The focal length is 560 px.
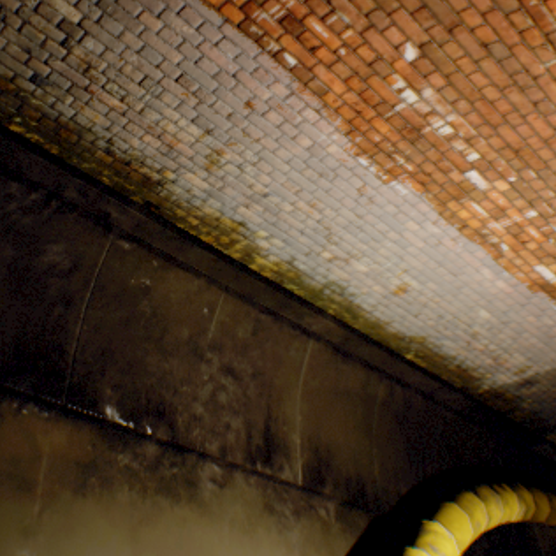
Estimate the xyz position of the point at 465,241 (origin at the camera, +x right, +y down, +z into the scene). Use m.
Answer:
(1.55, -0.35, 5.16)

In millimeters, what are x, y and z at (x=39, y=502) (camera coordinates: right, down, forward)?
(-1502, 1378, 3594)

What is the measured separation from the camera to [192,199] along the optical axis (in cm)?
440

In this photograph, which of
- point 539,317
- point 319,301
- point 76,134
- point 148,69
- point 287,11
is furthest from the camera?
point 539,317

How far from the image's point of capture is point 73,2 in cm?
287

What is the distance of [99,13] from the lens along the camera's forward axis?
2.95 m

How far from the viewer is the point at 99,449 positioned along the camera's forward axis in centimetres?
409

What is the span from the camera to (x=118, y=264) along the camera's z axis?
4.41 metres

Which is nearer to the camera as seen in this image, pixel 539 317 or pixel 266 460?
pixel 266 460

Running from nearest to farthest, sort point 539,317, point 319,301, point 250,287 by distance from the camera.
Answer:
1. point 250,287
2. point 319,301
3. point 539,317

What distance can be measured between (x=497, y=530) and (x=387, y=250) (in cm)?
471

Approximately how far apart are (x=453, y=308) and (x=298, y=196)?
2.42 meters

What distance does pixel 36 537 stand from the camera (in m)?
3.50

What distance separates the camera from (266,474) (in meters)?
5.25

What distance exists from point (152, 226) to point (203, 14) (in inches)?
74.6

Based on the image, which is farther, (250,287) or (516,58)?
(250,287)

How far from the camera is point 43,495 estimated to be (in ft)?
11.9

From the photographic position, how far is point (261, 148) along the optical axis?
4.01 meters

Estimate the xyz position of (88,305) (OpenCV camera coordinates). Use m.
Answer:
(-1.45, 0.20, 4.21)

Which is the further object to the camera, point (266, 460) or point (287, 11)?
point (266, 460)

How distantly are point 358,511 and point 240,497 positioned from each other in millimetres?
1698

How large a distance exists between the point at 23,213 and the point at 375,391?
4.42 m

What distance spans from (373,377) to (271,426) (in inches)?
66.9
